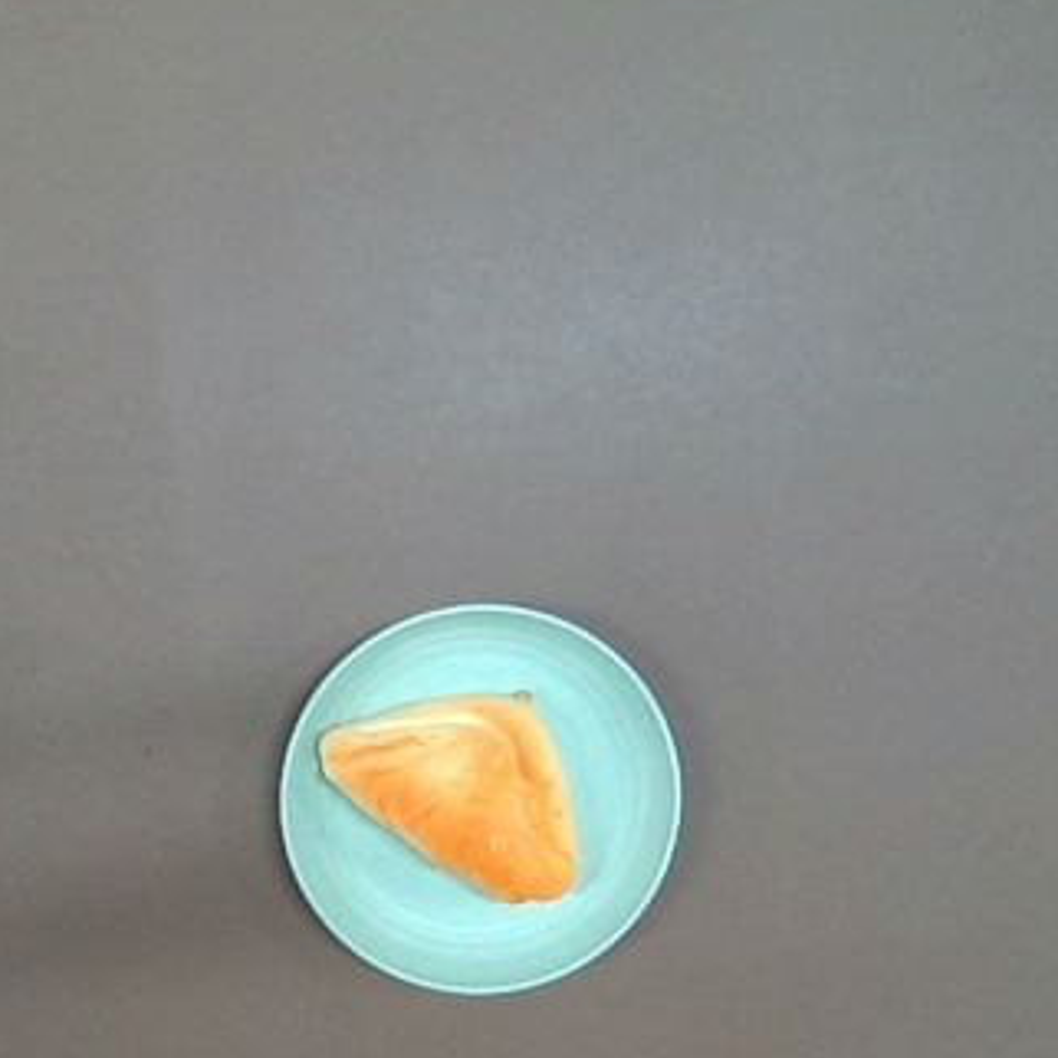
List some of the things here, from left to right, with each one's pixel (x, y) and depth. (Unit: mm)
1. light green plate: [376, 895], 652 mm
2. triangular bread slice: [478, 783], 618 mm

